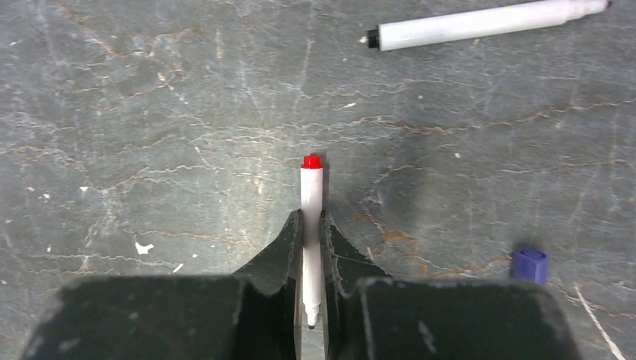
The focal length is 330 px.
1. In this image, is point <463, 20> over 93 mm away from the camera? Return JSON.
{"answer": true}
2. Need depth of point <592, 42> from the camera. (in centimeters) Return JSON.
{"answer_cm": 12.1}
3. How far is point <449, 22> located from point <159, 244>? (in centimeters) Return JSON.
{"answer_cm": 17.3}
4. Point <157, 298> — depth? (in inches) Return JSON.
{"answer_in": 1.3}
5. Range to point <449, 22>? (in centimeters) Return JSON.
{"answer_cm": 12.2}
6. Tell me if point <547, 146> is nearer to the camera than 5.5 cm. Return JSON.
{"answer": false}
